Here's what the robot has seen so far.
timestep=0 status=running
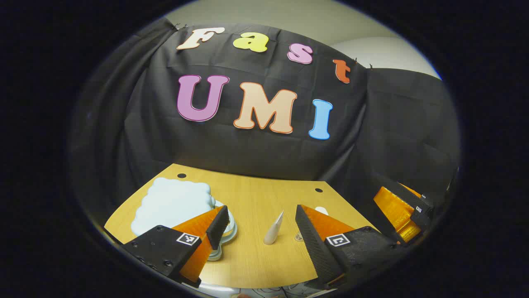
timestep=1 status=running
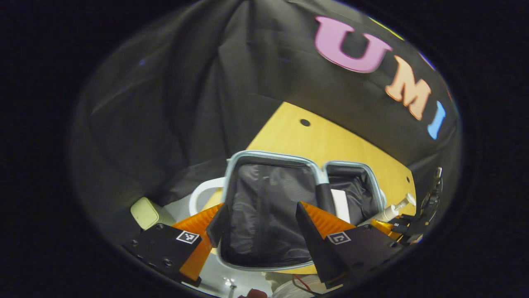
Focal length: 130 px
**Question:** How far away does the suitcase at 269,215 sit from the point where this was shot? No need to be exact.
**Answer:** 243 mm.

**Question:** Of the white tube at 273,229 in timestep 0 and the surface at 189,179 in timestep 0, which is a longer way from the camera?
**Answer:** The surface at 189,179 in timestep 0.

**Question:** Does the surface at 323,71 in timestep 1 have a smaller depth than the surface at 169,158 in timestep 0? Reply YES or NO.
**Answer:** YES.

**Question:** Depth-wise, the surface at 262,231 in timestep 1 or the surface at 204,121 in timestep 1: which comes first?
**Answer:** The surface at 262,231 in timestep 1.

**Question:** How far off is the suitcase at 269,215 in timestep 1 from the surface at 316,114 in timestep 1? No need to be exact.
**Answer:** 612 mm.

